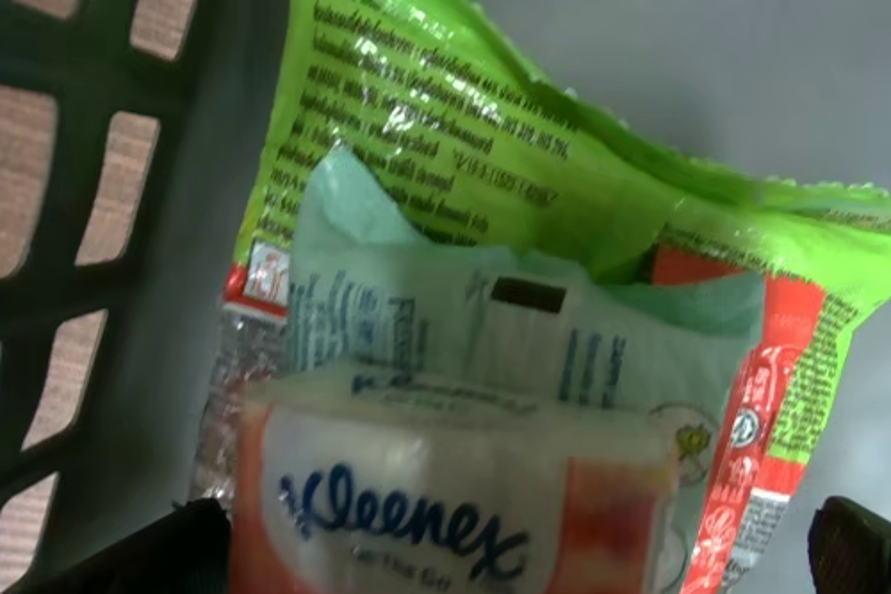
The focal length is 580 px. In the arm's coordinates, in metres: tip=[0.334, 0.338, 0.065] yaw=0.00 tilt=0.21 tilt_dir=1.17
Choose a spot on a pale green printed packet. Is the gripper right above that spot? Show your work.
Pale green printed packet: at (469, 330)
Spot straight below the gripper: (503, 408)
Error right in the picture ≈ -0.007 m
Error up in the picture ≈ 0.034 m
Picture right, in the arm's axes = (cos(yaw), sin(yaw)) = (cos(0.00), sin(0.00)) = (1.000, 0.000)
Picture up, in the arm's axes = (-sin(yaw), cos(yaw)) = (0.000, 1.000)
Move = error right · picture right + error up · picture up = -0.007 · (1.000, 0.000) + 0.034 · (0.000, 1.000) = (-0.007, 0.034) m
New position = tip + move = (0.334, 0.338) + (-0.007, 0.034) = (0.327, 0.372) m
Length of the move = √((-0.007)² + 0.034²) = 0.035 m
Lined up (within 0.02 m)? 0.035 ≥ 0.02, so no
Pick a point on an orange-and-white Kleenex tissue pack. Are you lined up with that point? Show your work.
Orange-and-white Kleenex tissue pack: at (451, 518)
Spot straight below the gripper: (503, 408)
Error right in the picture ≈ -0.009 m
Error up in the picture ≈ 0.019 m (measured in the arm's xy plane; from this camera angle, the point appears below the landing spot)
Picture right, in the arm's axes = (cos(yaw), sin(yaw)) = (cos(0.00), sin(0.00)) = (1.000, 0.000)
Picture up, in the arm's axes = (-sin(yaw), cos(yaw)) = (0.000, 1.000)
Move = error right · picture right + error up · picture up = -0.009 · (1.000, 0.000) + 0.019 · (0.000, 1.000) = (-0.009, 0.019) m
New position = tip + move = (0.334, 0.338) + (-0.009, 0.019) = (0.325, 0.357) m
Length of the move = √((-0.009)² + 0.019²) = 0.021 m
Lined up (within 0.02 m)? 0.021 ≥ 0.02, so no
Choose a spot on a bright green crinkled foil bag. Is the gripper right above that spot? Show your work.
Bright green crinkled foil bag: at (485, 123)
Spot straight below the gripper: (503, 408)
Error right in the picture ≈ -0.004 m
Error up in the picture ≈ 0.064 m
Picture right, in the arm's axes = (cos(yaw), sin(yaw)) = (cos(0.00), sin(0.00)) = (1.000, 0.000)
Picture up, in the arm's axes = (-sin(yaw), cos(yaw)) = (0.000, 1.000)
Move = error right · picture right + error up · picture up = -0.004 · (1.000, 0.000) + 0.064 · (0.000, 1.000) = (-0.004, 0.064) m
New position = tip + move = (0.334, 0.338) + (-0.004, 0.064) = (0.330, 0.402) m
Length of the move = √((-0.004)² + 0.064²) = 0.064 m
Lined up (within 0.02 m)? 0.064 ≥ 0.02, so no
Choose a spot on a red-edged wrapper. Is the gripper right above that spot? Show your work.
Red-edged wrapper: at (763, 445)
Spot straight below the gripper: (503, 408)
Error right in the picture ≈ 0.053 m
Error up in the picture ≈ 0.002 m
Picture right, in the arm's axes = (cos(yaw), sin(yaw)) = (cos(0.00), sin(0.00)) = (1.000, 0.000)
Picture up, in the arm's axes = (-sin(yaw), cos(yaw)) = (0.000, 1.000)
Move = error right · picture right + error up · picture up = 0.053 · (1.000, 0.000) + 0.002 · (0.000, 1.000) = (0.053, 0.002) m
New position = tip + move = (0.334, 0.338) + (0.053, 0.002) = (0.387, 0.340) m
Length of the move = √(0.053² + 0.002²) = 0.053 m
Lined up (within 0.02 m)? 0.053 ≥ 0.02, so no
